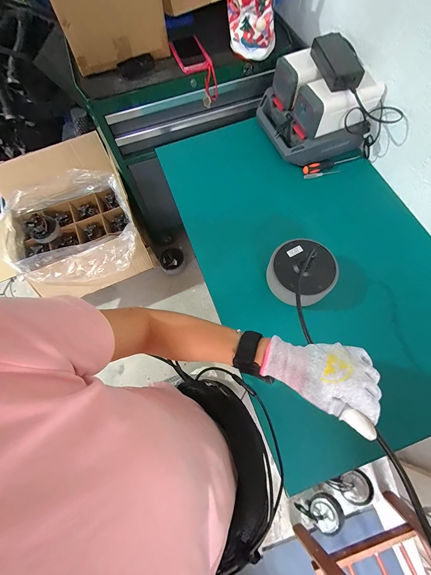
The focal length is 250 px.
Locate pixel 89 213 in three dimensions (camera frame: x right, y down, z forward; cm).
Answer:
(-61.4, -35.8, 118.5)

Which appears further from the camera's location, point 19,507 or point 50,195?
point 50,195

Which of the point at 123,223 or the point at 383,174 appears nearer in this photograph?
the point at 383,174

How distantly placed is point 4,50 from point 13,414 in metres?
1.52

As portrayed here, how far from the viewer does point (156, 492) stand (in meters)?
0.16

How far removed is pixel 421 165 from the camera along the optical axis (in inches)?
24.85

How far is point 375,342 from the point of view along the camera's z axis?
0.57m

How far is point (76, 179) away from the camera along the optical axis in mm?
1135

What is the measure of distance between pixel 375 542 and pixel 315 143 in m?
1.34

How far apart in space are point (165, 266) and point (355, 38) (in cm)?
108.2

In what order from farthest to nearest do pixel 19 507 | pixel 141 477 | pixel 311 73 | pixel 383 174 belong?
pixel 383 174
pixel 311 73
pixel 141 477
pixel 19 507

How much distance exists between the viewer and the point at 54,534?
116 millimetres

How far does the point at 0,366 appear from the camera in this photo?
0.438 feet

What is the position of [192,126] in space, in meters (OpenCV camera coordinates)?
(-0.085, -0.581, 0.894)

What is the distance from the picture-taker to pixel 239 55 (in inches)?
29.74

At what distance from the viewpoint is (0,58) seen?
1.03 meters

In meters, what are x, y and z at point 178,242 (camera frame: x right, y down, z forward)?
(-0.226, -0.266, 1.470)

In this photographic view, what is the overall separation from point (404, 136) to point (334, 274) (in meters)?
0.44

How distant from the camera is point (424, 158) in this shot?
618mm

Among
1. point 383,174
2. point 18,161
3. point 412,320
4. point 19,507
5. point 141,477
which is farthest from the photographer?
point 18,161

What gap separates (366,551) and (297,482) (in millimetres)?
727

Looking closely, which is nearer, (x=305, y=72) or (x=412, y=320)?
(x=412, y=320)

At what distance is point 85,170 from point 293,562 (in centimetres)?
190.5
